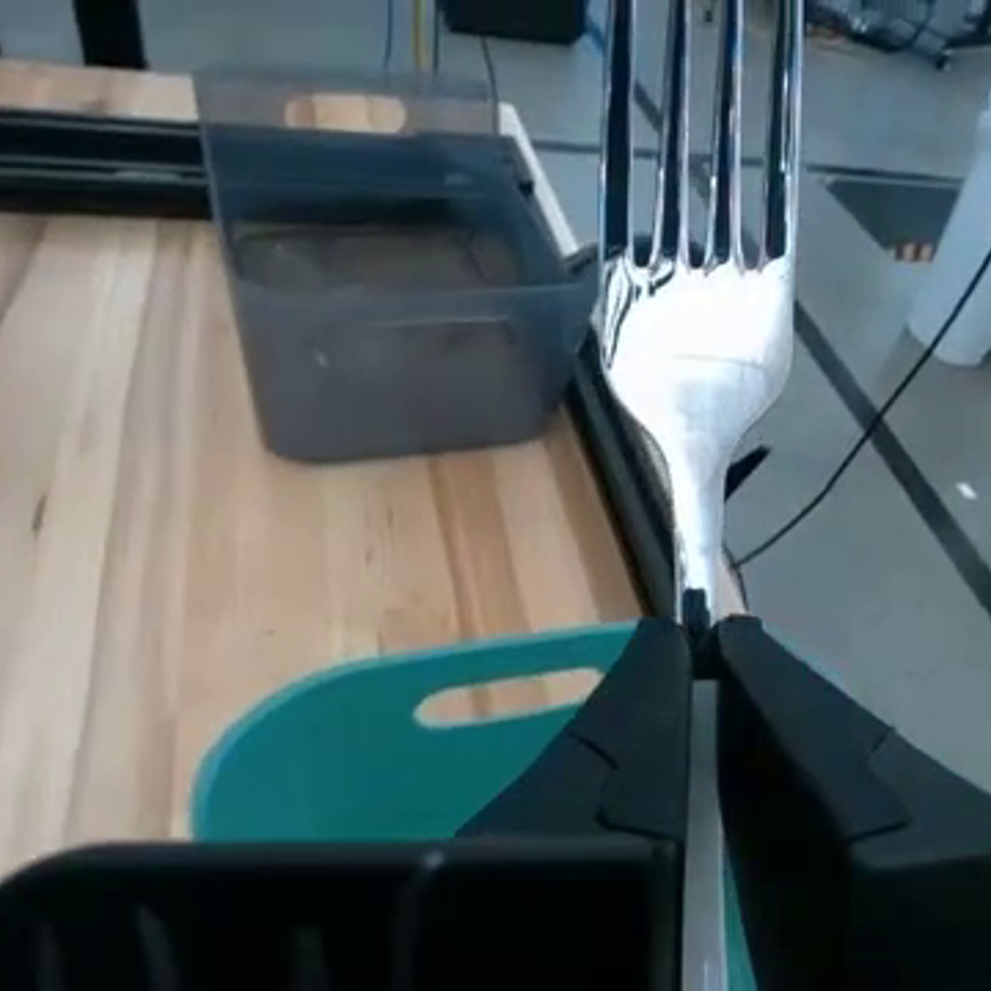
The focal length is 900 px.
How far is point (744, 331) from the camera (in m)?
0.115
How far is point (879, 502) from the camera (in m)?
1.684
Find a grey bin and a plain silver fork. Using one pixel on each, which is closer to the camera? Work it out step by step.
Grey bin: pixel (414, 304), depth ≈ 30.9 cm
Plain silver fork: pixel (695, 304), depth ≈ 11.5 cm
Compare the depths: 11.5 < 30.9
Answer: plain silver fork
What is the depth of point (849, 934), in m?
0.062
